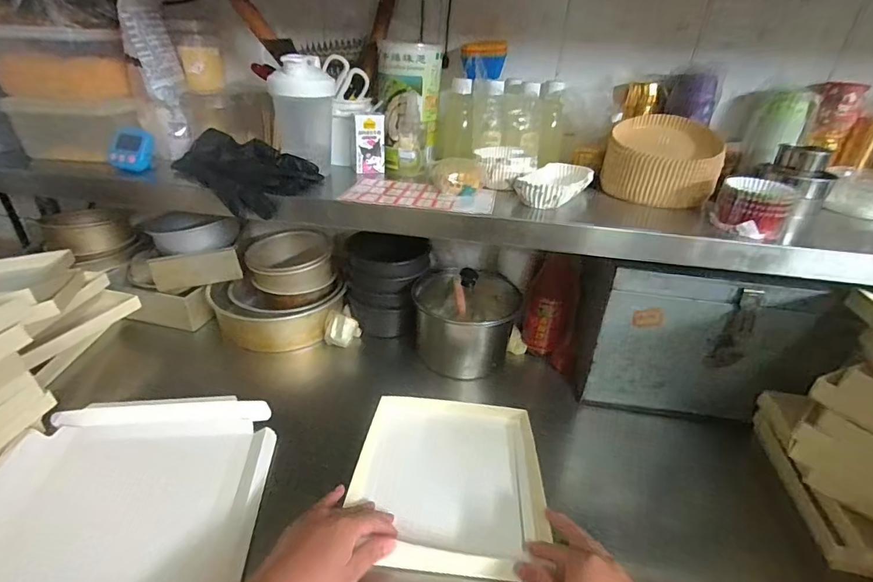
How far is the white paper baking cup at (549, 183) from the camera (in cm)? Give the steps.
Edge pixels: (520, 201), (591, 168)
True size ≈ 11.0 cm
Size in pixels = √((591 - 520)² + (201 - 168)²) = 78 px
Focal length ≈ 450 px
Depth = focal length · true size / size in pixels = 450 · 11.0 / 78 = 63.5 cm
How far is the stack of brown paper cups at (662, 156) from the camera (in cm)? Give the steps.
Edge pixels: (602, 161), (724, 161)
True size ≈ 17.3 cm
Size in pixels = 724 - 602 = 122 px
Depth = focal length · true size / size in pixels = 450 · 17.3 / 122 = 63.8 cm
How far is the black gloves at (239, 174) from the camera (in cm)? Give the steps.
Edge pixels: (193, 141), (311, 190)
True size ≈ 19.0 cm
Size in pixels = √((311 - 193)² + (190 - 141)²) = 128 px
Depth = focal length · true size / size in pixels = 450 · 19.0 / 128 = 66.8 cm
